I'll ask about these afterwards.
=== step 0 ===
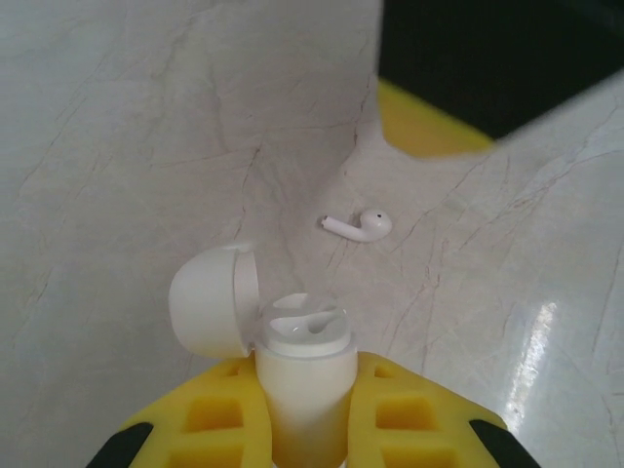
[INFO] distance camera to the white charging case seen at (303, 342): 7 cm
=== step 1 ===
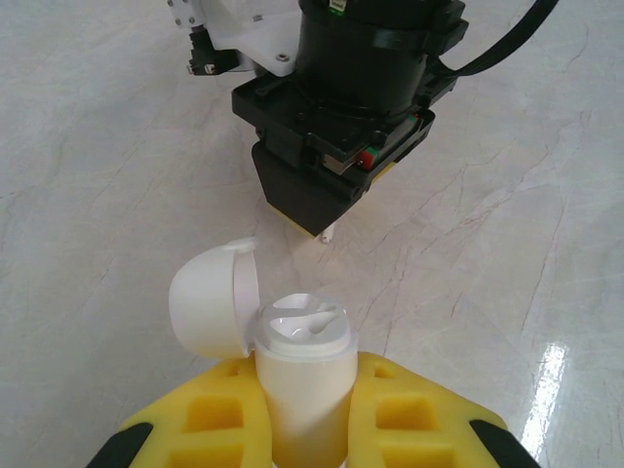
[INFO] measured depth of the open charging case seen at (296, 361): 7 cm
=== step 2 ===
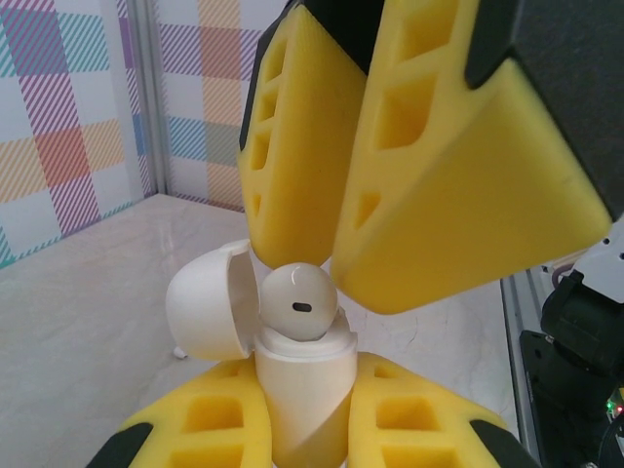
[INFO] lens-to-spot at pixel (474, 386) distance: 42 cm
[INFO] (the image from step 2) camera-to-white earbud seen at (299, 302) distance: 7 cm
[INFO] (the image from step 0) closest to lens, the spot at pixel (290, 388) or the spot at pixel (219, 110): The spot at pixel (290, 388)
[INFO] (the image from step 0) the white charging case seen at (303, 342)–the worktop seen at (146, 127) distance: 19 cm
